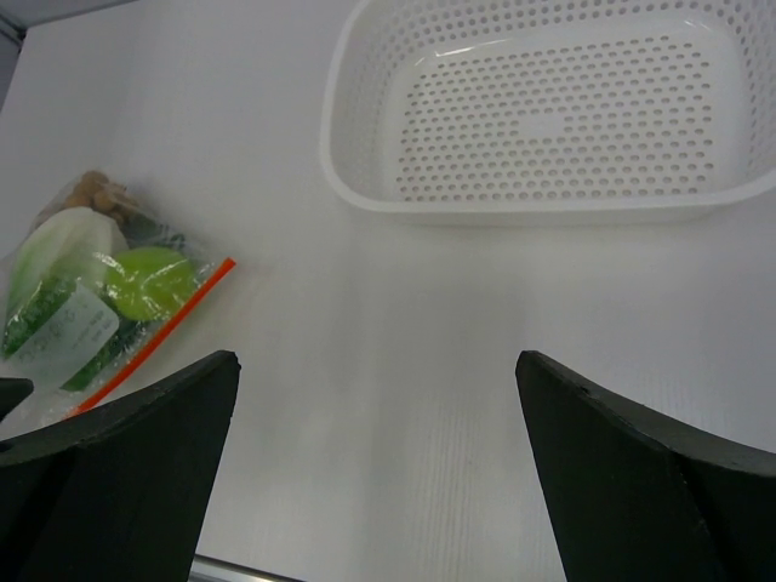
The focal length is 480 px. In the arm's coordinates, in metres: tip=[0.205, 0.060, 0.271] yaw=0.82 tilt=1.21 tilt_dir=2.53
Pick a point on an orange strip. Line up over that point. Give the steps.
Orange strip: pixel (227, 266)
Spot straight below the gripper: (484, 413)
Error right in the image ~ -0.236 m
Error up in the image ~ 0.141 m
Image right, in the arm's axes = (cos(yaw), sin(yaw)) = (cos(0.82), sin(0.82)) = (0.682, 0.731)
Image up, in the arm's axes = (-sin(yaw), cos(yaw)) = (-0.731, 0.682)
Move = error right * image right + error up * image up = -0.236 * (0.682, 0.731) + 0.141 * (-0.731, 0.682) = (-0.264, -0.076) m
Target = tip + move = (0.205, 0.060) + (-0.264, -0.076) = (-0.059, -0.016) m
Length of the move = sqrt((-0.264)**2 + (-0.076)**2) = 0.275 m
Already lined up (within 0.02 m)? 0.275 >= 0.02, so no
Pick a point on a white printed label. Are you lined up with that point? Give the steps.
White printed label: pixel (79, 330)
Spot straight below the gripper: (484, 413)
Error right in the image ~ -0.367 m
Error up in the image ~ 0.076 m
Image right, in the arm's axes = (cos(yaw), sin(yaw)) = (cos(0.82), sin(0.82)) = (0.682, 0.731)
Image up, in the arm's axes = (-sin(yaw), cos(yaw)) = (-0.731, 0.682)
Move = error right * image right + error up * image up = -0.367 * (0.682, 0.731) + 0.076 * (-0.731, 0.682) = (-0.306, -0.216) m
Target = tip + move = (0.205, 0.060) + (-0.306, -0.216) = (-0.101, -0.156) m
Length of the move = sqrt((-0.306)**2 + (-0.216)**2) = 0.375 m
Lined up (within 0.02 m)? 0.375 >= 0.02, so no
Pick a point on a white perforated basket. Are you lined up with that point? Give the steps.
White perforated basket: pixel (475, 112)
Spot straight below the gripper: (484, 413)
Error right in the image ~ 0.009 m
Error up in the image ~ 0.281 m
Image right, in the arm's axes = (cos(yaw), sin(yaw)) = (cos(0.82), sin(0.82)) = (0.682, 0.731)
Image up, in the arm's axes = (-sin(yaw), cos(yaw)) = (-0.731, 0.682)
Move = error right * image right + error up * image up = 0.009 * (0.682, 0.731) + 0.281 * (-0.731, 0.682) = (-0.199, 0.198) m
Target = tip + move = (0.205, 0.060) + (-0.199, 0.198) = (0.006, 0.258) m
Length of the move = sqrt((-0.199)**2 + 0.198**2) = 0.281 m
Lined up (within 0.02 m)? 0.281 >= 0.02, so no
